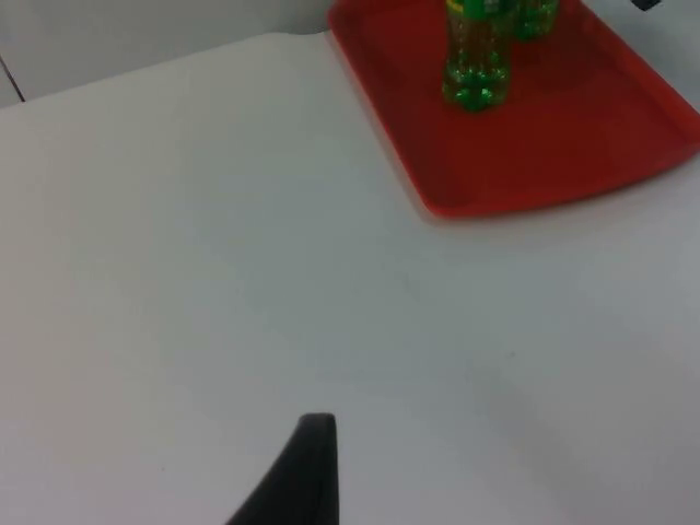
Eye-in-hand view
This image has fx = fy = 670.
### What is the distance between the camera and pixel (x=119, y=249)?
547 millimetres.

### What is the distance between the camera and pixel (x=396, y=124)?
617 millimetres.

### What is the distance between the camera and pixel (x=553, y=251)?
515 millimetres.

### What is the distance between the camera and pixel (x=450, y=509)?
395 millimetres.

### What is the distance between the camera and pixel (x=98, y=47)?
673 millimetres.

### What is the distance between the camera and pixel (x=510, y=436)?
421 millimetres.

